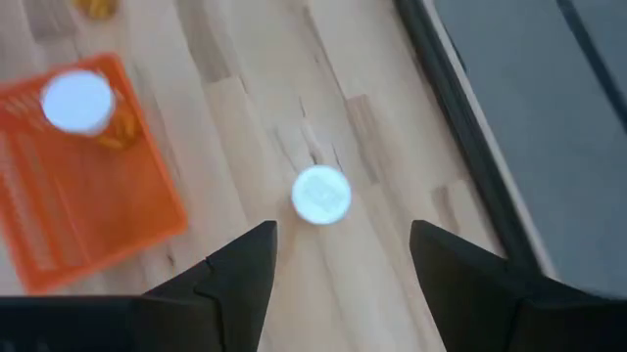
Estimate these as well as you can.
How wide is the white cap located at (320,189) where the fingers would close on it? Tell me briefly.
Just about 4 cm.
From where this photo was taken, how far away is the orange basket? Tell me briefly.
Approximately 28 cm.
Estimate the camera's range to the white cap located at (320,189). Tell me briefly.
24 cm.
